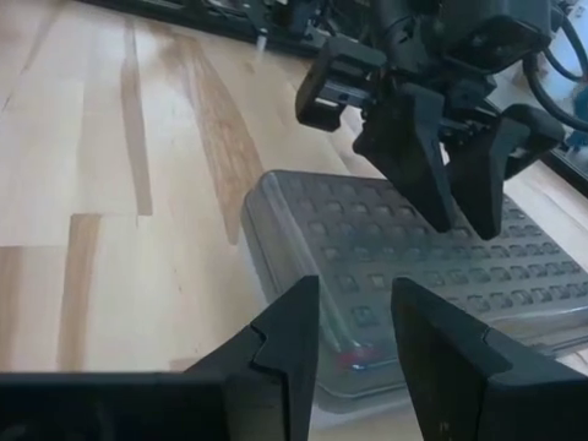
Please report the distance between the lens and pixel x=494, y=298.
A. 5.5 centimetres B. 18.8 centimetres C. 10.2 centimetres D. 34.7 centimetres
B. 18.8 centimetres
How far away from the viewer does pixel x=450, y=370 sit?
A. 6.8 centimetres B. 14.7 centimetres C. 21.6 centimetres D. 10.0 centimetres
A. 6.8 centimetres
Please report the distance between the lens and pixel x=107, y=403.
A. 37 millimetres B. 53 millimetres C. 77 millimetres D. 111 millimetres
A. 37 millimetres
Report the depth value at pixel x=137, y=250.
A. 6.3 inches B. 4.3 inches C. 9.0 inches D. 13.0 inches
C. 9.0 inches
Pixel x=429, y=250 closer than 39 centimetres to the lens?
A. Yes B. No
A. Yes
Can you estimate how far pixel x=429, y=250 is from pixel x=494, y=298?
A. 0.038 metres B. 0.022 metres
A. 0.038 metres
